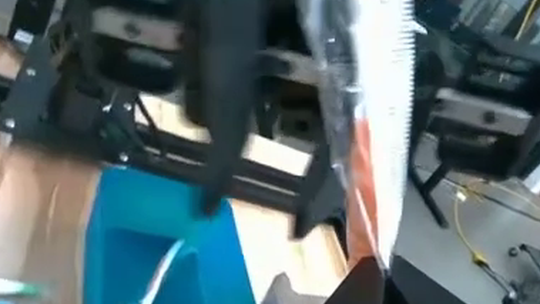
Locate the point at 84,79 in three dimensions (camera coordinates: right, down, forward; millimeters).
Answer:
(-187, -73, 516)

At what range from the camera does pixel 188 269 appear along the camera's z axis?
481mm

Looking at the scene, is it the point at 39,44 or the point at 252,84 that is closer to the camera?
the point at 252,84

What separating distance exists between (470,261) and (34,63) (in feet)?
9.626

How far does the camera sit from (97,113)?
54.4 cm

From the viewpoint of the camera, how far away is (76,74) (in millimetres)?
509

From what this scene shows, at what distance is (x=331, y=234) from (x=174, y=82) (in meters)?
0.502

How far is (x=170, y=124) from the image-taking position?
0.687m

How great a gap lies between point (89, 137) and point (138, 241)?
137 mm

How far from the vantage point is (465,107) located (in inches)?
7.05

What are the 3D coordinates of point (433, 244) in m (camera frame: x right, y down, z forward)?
(1.055, 0.594, 2.808)

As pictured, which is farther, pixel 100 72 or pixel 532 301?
pixel 532 301

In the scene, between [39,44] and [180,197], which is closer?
[180,197]

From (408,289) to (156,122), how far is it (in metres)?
0.624

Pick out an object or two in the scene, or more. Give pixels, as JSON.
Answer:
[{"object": "wrapped toothbrush", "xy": [356, 66]}, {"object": "teal bin", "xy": [165, 294]}]

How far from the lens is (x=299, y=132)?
0.706 feet

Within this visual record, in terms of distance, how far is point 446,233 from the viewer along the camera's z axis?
3052mm

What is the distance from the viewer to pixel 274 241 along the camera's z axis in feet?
1.936
